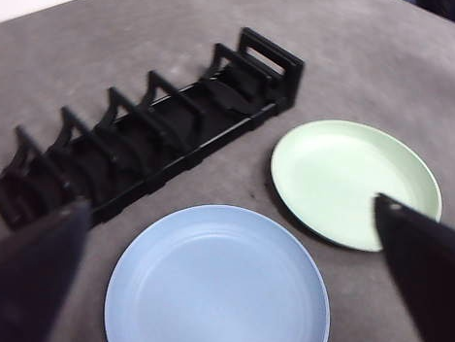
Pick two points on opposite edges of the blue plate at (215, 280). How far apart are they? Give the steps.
True span: about 19.6 cm
Edges: (111, 279), (321, 279)
Span in the image = 321 - 111 = 210 px
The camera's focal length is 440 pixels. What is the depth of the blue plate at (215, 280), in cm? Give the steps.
Distance = focal length * true span / span in the image = 440 * 19.6 / 210 = 41.1 cm
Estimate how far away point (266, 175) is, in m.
0.543
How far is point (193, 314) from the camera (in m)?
0.405
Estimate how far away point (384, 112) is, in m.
0.659
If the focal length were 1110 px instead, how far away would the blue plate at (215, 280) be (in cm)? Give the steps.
Distance = focal length * true span / span in the image = 1110 * 19.6 / 210 = 103.6 cm
